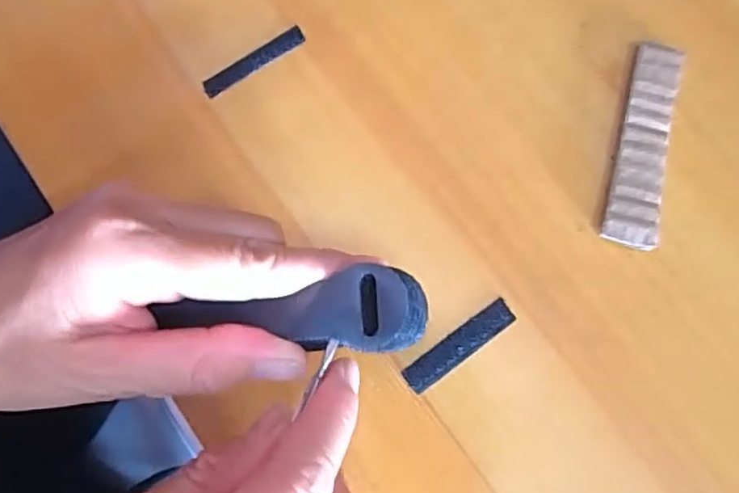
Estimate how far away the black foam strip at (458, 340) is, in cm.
22.8
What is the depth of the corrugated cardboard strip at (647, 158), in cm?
24.4
